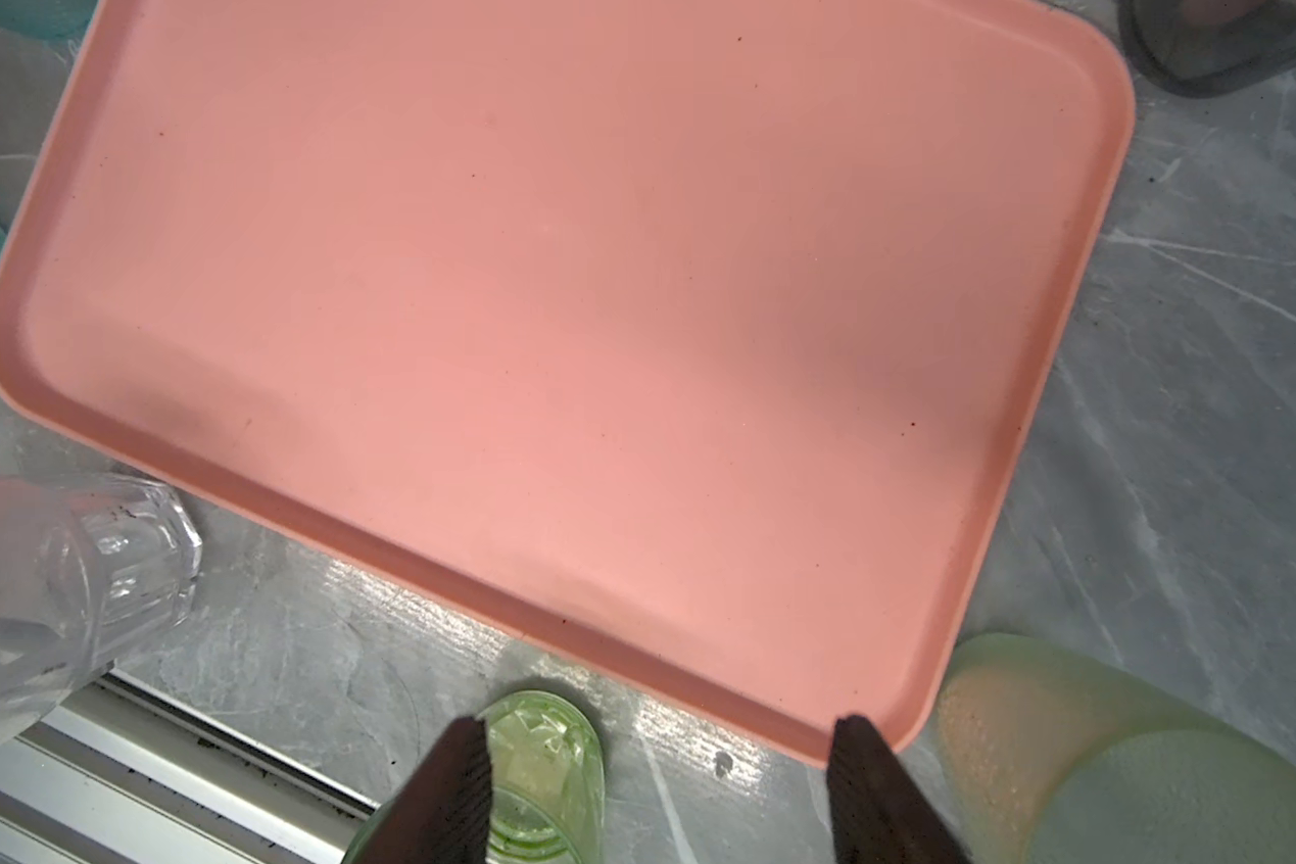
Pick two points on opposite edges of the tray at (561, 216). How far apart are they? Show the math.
Physical span ~ 38.4 cm
Edge pixels: (78, 59), (1028, 421)
Apparent span = sqrt((1028 - 78)**2 + (421 - 59)**2) = 1017 px
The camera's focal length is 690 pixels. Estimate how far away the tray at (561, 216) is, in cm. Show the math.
Depth = focal length * physical span / apparent span = 690 * 38.4 / 1017 = 26.1 cm
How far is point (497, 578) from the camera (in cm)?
26.3
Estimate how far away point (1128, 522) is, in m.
0.256
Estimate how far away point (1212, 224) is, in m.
0.259
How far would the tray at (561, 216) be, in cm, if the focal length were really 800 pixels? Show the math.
Depth = focal length * physical span / apparent span = 800 * 38.4 / 1017 = 30.2 cm
